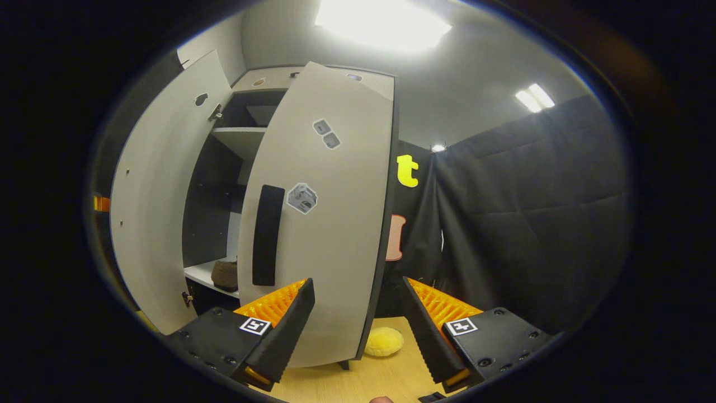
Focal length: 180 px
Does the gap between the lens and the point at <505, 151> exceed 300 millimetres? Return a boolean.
True
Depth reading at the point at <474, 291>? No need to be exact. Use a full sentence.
The distance from the camera to the point at <474, 291> is 666 millimetres.
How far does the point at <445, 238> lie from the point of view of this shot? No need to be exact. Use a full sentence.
The distance between the lens and the point at <445, 238> is 992 millimetres.
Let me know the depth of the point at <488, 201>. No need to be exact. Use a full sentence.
The z-distance from the camera to the point at <488, 201> is 750 millimetres.
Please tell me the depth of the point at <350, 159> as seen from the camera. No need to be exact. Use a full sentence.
Looking through the camera, the point at <350, 159> is about 285 millimetres away.
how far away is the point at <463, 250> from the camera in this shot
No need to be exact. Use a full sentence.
Judging by eye, the point at <463, 250> is 834 millimetres from the camera.
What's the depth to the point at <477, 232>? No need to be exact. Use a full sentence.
From where the picture was taken, the point at <477, 232> is about 779 millimetres away.
